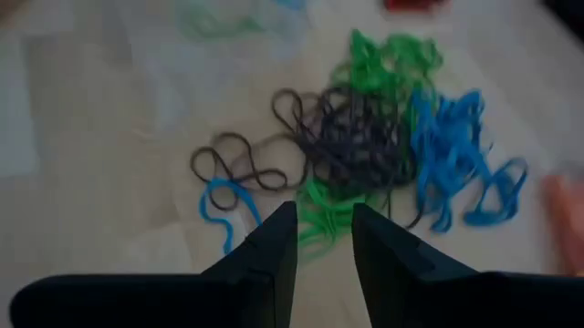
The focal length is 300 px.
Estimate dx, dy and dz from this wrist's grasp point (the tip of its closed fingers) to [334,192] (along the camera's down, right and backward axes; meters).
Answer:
(0.004, 0.021, -0.132)

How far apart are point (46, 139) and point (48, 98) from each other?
3.9cm

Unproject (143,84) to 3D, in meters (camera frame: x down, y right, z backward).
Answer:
(-0.072, -0.135, -0.262)

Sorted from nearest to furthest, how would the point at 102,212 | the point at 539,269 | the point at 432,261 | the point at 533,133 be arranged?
the point at 432,261
the point at 102,212
the point at 539,269
the point at 533,133

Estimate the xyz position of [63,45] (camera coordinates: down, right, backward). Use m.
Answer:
(-0.110, -0.212, -0.267)

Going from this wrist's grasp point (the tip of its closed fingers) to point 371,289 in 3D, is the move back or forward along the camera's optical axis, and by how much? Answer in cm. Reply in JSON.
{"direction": "back", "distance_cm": 2.7}

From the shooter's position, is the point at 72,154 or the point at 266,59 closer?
the point at 72,154

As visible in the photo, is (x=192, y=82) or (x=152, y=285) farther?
(x=192, y=82)

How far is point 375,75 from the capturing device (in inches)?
11.47

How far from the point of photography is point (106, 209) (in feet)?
0.70

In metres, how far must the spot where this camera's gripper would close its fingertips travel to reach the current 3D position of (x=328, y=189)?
0.13

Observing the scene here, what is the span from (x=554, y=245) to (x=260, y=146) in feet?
0.88

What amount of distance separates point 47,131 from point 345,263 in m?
0.26

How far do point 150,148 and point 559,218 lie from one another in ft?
1.17

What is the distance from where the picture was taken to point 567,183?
0.27 metres

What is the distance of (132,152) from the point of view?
0.772 ft

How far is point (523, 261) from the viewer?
9.62 inches

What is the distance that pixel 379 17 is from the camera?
34.3cm

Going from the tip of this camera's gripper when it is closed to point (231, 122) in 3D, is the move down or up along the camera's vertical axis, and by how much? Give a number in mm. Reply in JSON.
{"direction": "up", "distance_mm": 56}

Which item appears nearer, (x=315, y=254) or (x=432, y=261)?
(x=432, y=261)

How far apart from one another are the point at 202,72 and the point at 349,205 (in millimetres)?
181

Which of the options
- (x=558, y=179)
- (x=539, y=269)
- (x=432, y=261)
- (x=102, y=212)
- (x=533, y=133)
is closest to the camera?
(x=432, y=261)

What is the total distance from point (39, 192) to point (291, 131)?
19.6cm

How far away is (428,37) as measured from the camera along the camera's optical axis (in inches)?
13.44

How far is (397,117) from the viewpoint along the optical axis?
27.9cm

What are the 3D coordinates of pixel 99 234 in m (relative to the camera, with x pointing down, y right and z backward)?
(0.049, -0.138, -0.207)

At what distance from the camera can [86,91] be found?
9.88 inches
